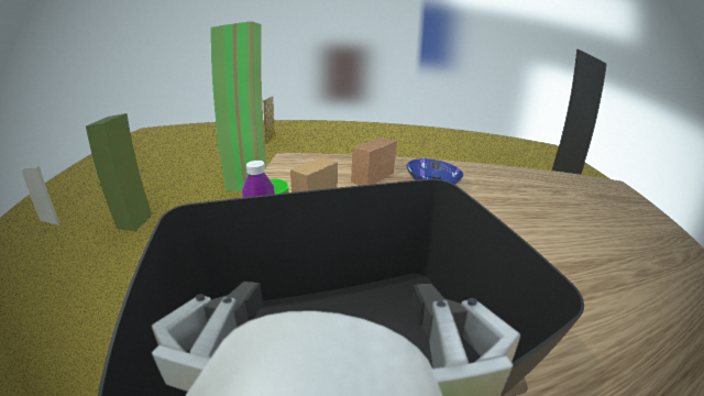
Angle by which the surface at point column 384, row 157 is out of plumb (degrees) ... 0
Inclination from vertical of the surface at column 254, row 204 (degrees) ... 1
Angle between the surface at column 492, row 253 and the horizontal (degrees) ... 90
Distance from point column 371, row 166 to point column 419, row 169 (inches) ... 6.8
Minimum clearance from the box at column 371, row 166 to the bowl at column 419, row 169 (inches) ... 1.6
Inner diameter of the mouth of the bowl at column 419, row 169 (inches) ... 6.1
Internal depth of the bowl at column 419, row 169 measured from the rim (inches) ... 1.6
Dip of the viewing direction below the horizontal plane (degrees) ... 29
